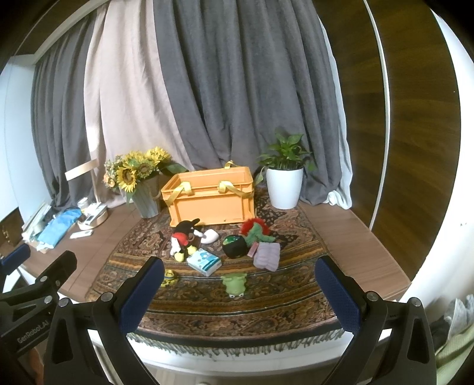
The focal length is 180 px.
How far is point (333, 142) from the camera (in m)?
0.560
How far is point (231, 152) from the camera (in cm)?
76.3
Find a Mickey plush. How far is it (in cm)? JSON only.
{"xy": [185, 236], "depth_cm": 44.8}
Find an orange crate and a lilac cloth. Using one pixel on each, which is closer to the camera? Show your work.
Orange crate: at (211, 198), depth ~ 56.2 cm
Lilac cloth: at (267, 255), depth ~ 39.9 cm
Compare the depths: 39.9 < 56.2
Closer: lilac cloth
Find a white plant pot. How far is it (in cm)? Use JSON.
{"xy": [284, 187], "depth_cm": 62.3}
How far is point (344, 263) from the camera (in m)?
0.393
